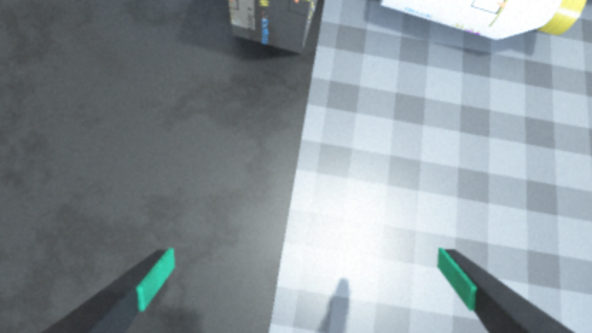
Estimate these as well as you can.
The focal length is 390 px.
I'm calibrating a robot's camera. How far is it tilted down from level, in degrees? approx. 73°
